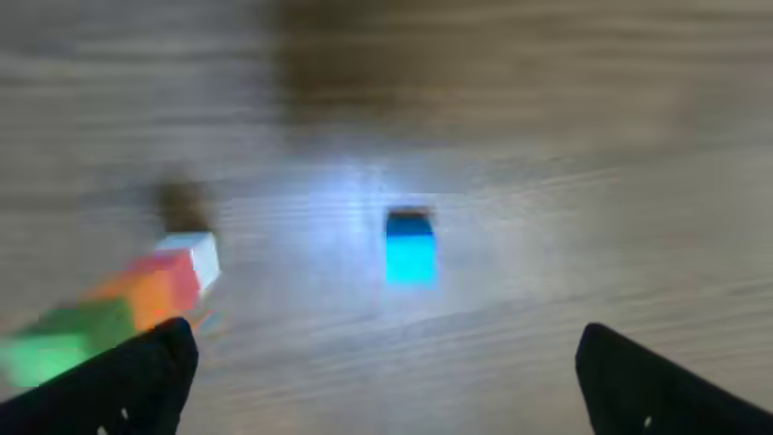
Operator: Please report the left/right offset of the lone blue cube at (411, 249) from the gripper.
Robot: 1.2 cm to the right
Operator: depth of the lone blue cube at (411, 249)
Robot: 20.5 cm
